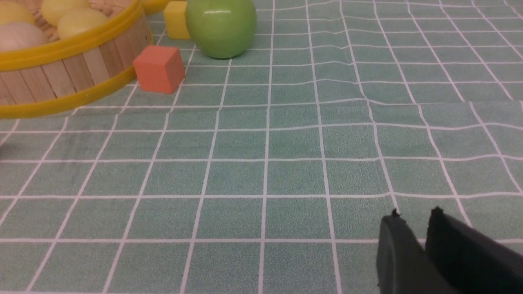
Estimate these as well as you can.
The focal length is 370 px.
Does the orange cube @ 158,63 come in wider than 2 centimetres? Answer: yep
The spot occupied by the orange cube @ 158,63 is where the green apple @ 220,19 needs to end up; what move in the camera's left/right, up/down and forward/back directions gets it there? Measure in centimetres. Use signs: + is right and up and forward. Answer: [-5.9, -5.7, -3.2]
